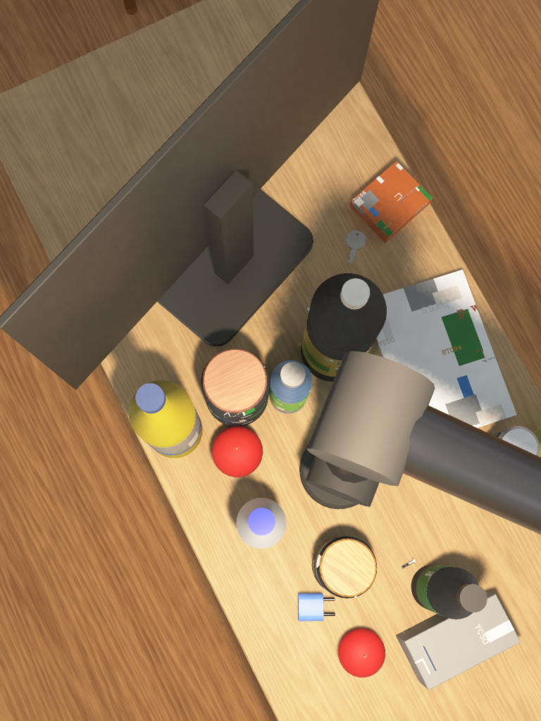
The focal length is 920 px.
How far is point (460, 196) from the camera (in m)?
2.045
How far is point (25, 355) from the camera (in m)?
1.962
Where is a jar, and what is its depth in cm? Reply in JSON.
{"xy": [235, 387], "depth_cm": 114.1}
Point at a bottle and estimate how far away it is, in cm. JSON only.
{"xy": [261, 523], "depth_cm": 101.2}
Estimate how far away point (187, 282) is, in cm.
129.1
